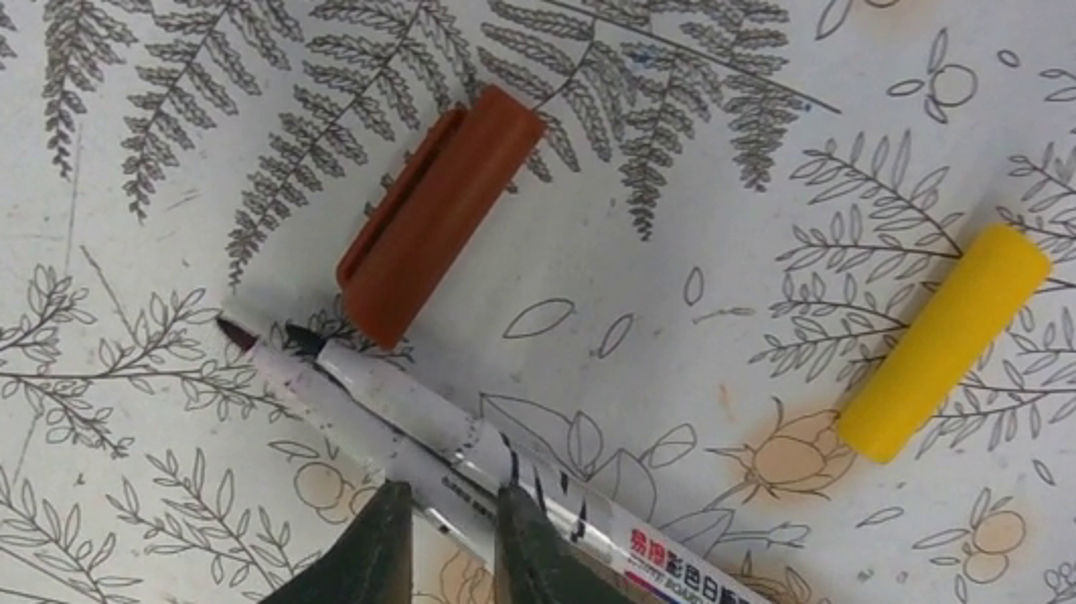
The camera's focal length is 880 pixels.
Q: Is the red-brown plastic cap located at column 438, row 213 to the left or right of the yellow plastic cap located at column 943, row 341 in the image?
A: left
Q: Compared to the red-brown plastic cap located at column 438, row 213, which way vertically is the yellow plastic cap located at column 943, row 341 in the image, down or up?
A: down
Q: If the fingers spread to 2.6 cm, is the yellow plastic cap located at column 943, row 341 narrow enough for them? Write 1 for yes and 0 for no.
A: 1
